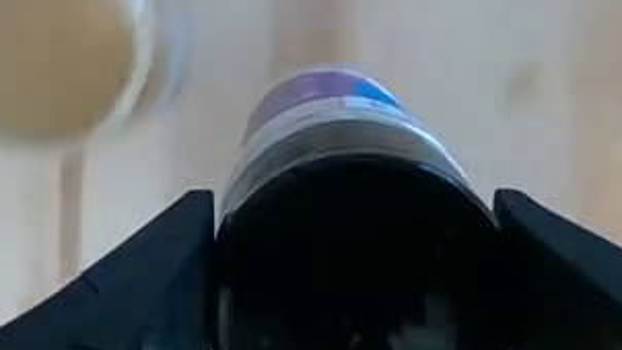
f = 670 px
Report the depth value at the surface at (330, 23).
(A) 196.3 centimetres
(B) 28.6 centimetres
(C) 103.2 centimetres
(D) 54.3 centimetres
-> B
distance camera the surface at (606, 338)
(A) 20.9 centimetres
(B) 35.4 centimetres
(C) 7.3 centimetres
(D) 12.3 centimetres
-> C
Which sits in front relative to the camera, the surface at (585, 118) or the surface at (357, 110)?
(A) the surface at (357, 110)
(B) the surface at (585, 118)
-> A
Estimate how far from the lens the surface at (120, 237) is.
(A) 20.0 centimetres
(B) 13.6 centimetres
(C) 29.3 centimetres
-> C
